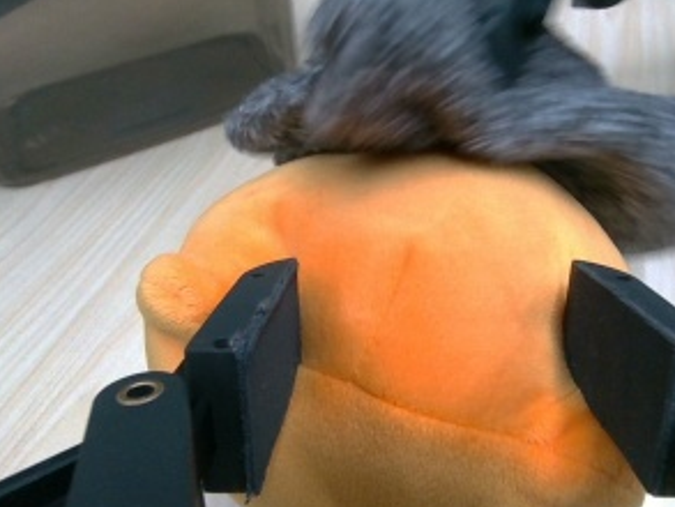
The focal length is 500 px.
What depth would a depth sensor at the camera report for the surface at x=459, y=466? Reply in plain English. Somewhere near 82 millimeters.
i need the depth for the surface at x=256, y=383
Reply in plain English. I'd say 74 millimeters.
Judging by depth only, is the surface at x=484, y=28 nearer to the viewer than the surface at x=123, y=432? No.
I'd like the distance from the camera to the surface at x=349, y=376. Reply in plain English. 93 millimeters or so.
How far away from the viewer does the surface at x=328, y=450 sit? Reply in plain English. 91 millimeters, roughly.
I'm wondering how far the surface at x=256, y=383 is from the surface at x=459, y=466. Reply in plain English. Just about 38 millimeters.
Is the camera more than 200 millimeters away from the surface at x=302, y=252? No.
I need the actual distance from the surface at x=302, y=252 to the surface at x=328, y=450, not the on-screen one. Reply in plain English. roughly 39 millimeters
